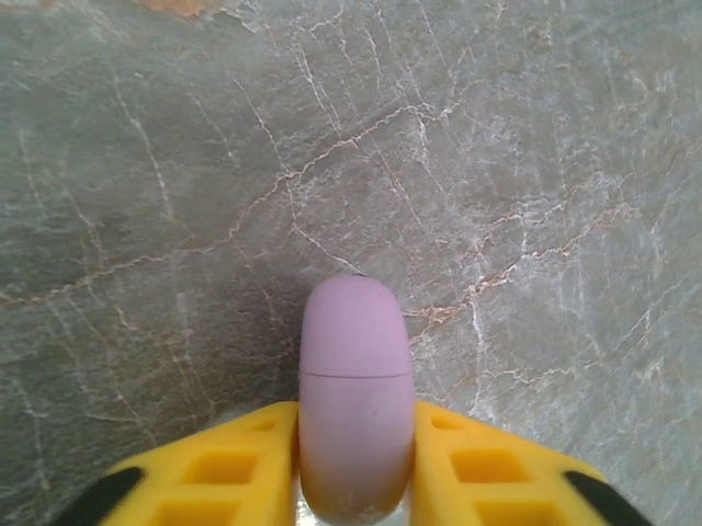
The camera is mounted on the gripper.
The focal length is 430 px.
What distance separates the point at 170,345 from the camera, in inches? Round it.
4 in

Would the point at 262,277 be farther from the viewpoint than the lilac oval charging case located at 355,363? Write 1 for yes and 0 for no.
1

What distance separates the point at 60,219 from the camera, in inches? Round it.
3 in

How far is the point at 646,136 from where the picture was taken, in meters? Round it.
0.22 m

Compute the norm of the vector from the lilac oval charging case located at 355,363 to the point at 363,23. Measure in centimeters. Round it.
10 cm

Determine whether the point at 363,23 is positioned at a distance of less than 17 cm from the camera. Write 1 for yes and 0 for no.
1

